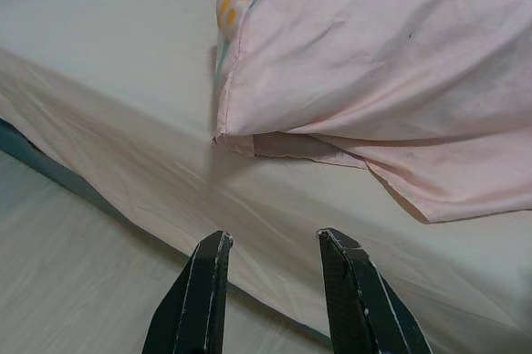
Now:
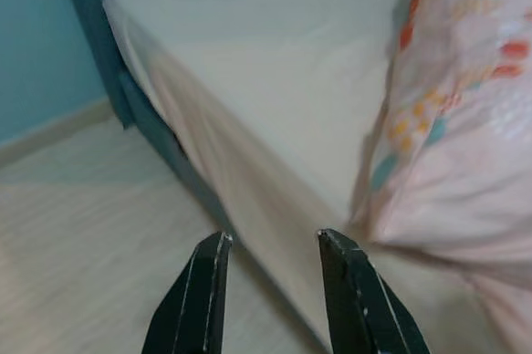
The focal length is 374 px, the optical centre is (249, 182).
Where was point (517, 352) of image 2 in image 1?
[426, 212]
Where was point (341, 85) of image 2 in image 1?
[173, 5]
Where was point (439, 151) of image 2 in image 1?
[265, 7]
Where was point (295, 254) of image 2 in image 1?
[183, 208]
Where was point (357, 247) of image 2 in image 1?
on the gripper
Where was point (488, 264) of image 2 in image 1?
[364, 123]
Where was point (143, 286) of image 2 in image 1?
[55, 316]
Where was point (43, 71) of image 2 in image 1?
out of view
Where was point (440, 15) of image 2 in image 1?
out of view
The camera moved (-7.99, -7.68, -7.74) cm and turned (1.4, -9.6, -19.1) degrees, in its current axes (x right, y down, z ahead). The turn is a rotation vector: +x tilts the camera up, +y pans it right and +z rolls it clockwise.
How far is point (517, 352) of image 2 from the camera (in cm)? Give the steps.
In image 1: (426, 212)
Lens distortion: small
With the camera's turn undone = (426, 212) rotated by (-1.4, 9.6, 19.1) degrees = (486, 298)
Shift in y = 298 - 352 = -54 px
Pixels from centre = 298 - 182 = 116 px
Depth = (focal length * move down - pixels from centre * move ahead) / shift = (374 * (-7.68) - 116 * (-7.74)) / (-54) = (-2872.32 - (-897.84)) / (-54) = -1974.48 / (-54) = 36.6 cm
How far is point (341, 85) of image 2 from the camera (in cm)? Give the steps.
In image 1: (173, 5)
Lens distortion: small
With the camera's turn undone = (173, 5) rotated by (-1.4, 9.6, 19.1) degrees = (295, 13)
Shift in y = 13 - 85 = -72 px
Pixels from centre = 13 - 182 = -169 px
Depth = (focal length * move down - pixels from centre * move ahead) / shift = (374 * (-7.68) - (-169) * (-7.74)) / (-72) = (-2872.32 - 1308.06) / (-72) = -4180.38 / (-72) = 58.1 cm
